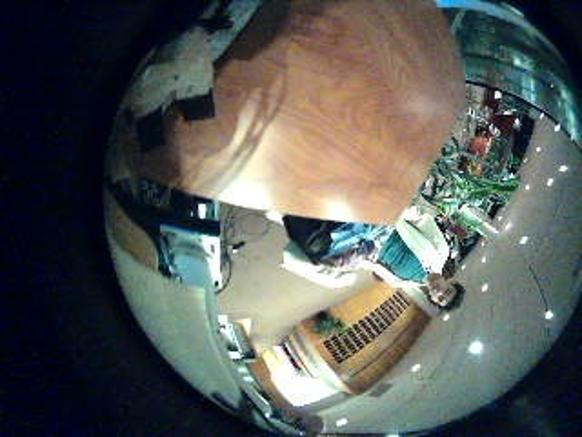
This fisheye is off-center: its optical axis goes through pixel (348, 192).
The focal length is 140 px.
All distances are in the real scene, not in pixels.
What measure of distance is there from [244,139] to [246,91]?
4.8 cm

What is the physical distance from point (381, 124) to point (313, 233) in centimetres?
50.0

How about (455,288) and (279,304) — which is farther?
(279,304)

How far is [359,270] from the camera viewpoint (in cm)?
282.7

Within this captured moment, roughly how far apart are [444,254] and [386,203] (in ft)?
2.29

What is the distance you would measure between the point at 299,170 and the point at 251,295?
2.13 m

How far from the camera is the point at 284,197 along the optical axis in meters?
0.17

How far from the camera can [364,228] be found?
2.129 feet

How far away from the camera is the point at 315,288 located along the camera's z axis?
2.08 metres

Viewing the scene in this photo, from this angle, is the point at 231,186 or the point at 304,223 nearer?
the point at 231,186

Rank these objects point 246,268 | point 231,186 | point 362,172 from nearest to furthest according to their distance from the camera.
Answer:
point 231,186 < point 362,172 < point 246,268

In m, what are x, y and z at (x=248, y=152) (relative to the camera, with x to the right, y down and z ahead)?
(-0.107, -0.043, 0.121)

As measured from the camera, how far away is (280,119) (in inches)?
4.92

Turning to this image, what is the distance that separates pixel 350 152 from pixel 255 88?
146 millimetres

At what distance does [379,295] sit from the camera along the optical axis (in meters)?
4.11

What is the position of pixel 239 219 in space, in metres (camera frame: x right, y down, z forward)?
(-0.795, 0.195, 0.808)

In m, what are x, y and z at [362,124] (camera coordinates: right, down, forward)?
(0.020, -0.099, 0.187)

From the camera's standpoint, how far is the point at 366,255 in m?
0.71

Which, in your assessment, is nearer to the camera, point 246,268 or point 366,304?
point 246,268

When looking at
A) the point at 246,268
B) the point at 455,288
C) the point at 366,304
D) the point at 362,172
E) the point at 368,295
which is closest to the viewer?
the point at 362,172

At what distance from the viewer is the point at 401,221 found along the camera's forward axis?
811 millimetres

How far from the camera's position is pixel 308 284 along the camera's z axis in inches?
73.63

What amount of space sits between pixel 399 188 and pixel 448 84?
0.33 m
